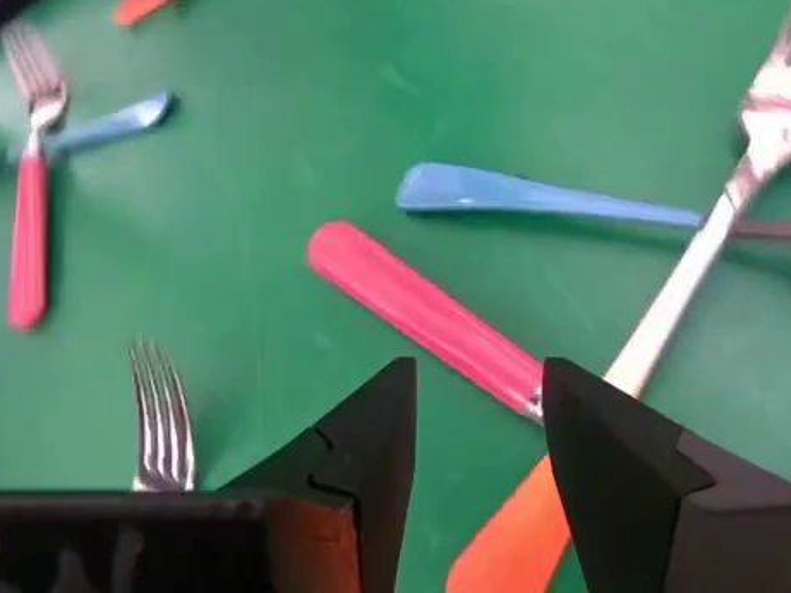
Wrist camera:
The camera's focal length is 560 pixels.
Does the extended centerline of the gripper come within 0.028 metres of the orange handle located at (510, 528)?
no
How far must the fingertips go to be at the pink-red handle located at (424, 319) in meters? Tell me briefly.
Around 0.056 metres to the pink-red handle located at (424, 319).
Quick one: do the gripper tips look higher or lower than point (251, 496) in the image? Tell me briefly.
In the image, the gripper tips appear higher than point (251, 496).
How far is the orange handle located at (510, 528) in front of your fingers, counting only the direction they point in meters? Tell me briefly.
Approximately 0.010 metres.
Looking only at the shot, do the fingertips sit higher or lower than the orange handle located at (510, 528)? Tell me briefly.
In the shot, the fingertips appear higher than the orange handle located at (510, 528).
